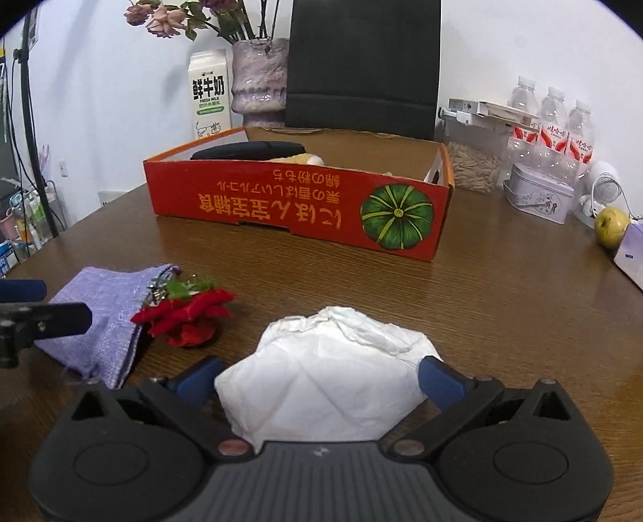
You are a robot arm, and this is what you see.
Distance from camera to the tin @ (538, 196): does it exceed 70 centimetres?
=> no
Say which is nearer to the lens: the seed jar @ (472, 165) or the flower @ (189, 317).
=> the flower
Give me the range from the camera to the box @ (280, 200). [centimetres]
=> about 25.7 centimetres
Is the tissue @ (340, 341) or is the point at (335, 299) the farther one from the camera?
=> the point at (335, 299)
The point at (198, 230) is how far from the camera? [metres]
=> about 0.290 metres
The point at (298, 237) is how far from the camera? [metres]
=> about 0.274 metres
